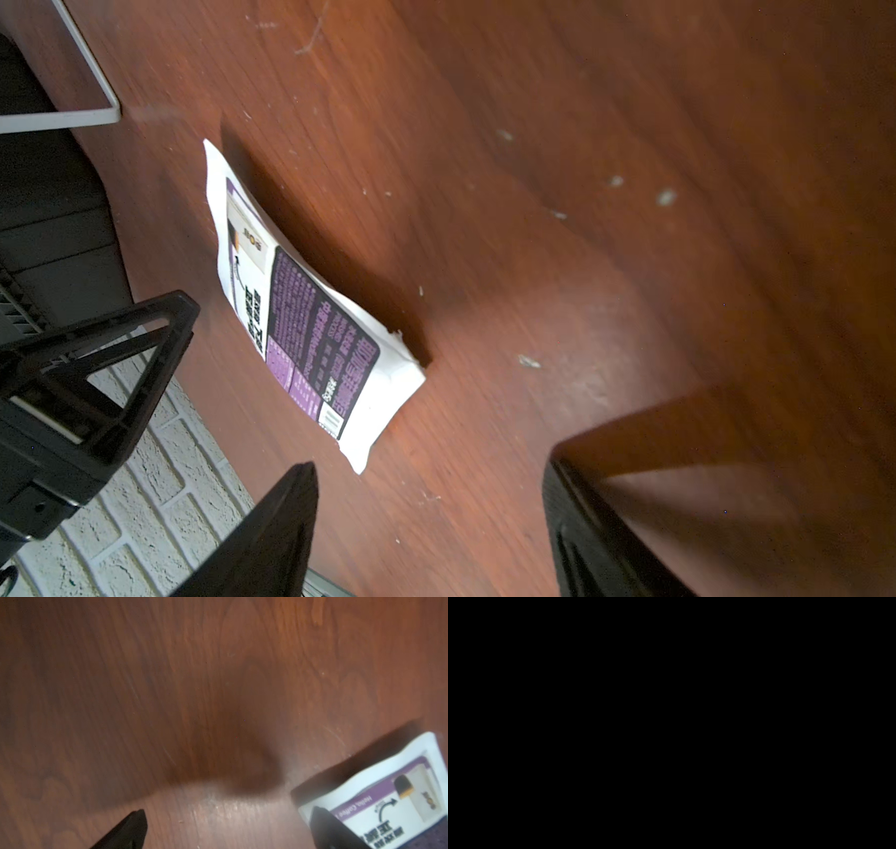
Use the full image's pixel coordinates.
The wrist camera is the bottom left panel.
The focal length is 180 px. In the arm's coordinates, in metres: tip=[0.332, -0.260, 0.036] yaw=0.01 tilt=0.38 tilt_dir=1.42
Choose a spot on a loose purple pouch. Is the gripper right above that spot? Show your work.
Loose purple pouch: at (408, 812)
Going straight down, the gripper lands at: (228, 793)
Offset right in the picture ≈ 0.124 m
Offset up in the picture ≈ -0.016 m
Picture right, in the arm's axes = (cos(yaw), sin(yaw)) = (cos(0.01), sin(0.01)) = (1.000, 0.010)
Picture up, in the arm's axes = (-sin(yaw), cos(yaw)) = (-0.010, 1.000)
Move = offset right · picture right + offset up · picture up = 0.124 · (1.000, 0.010) + (-0.016) · (-0.010, 1.000) = (0.124, -0.015) m
New position = tip + move = (0.332, -0.260) + (0.124, -0.015) = (0.456, -0.275) m
Length of the move = √(0.124² + (-0.015)²) = 0.125 m
Lined up (within 0.02 m)? 0.125 ≥ 0.02, so no
